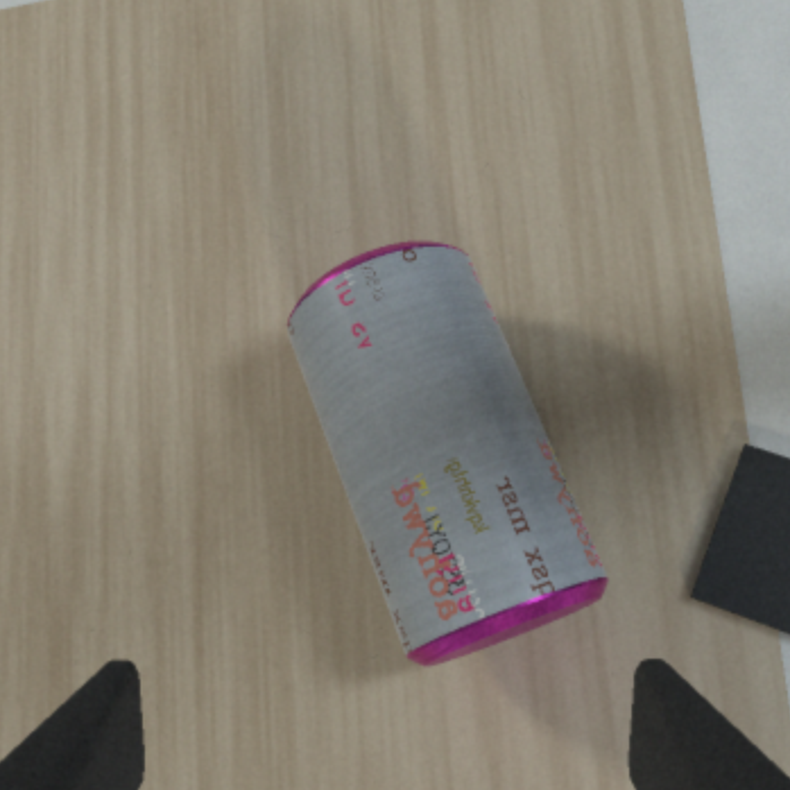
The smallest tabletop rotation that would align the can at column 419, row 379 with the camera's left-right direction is 69°.
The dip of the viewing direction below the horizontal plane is 71°.
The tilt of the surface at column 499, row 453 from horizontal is 32°.
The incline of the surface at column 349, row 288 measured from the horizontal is 9°.
